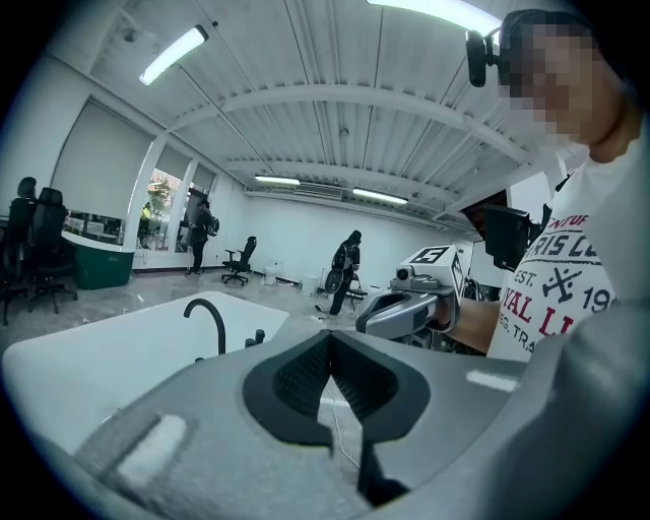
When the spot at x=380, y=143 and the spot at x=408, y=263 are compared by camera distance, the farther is the spot at x=380, y=143.
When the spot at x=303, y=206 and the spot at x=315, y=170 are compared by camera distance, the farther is the spot at x=303, y=206.
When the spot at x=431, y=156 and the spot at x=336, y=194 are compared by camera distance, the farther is the spot at x=336, y=194.
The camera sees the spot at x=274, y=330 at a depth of 0.86 metres.
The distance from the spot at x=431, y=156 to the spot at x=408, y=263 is 2.61 metres.
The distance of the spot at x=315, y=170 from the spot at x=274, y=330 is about 2.92 metres.
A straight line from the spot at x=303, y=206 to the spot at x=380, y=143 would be 2.78 metres long.
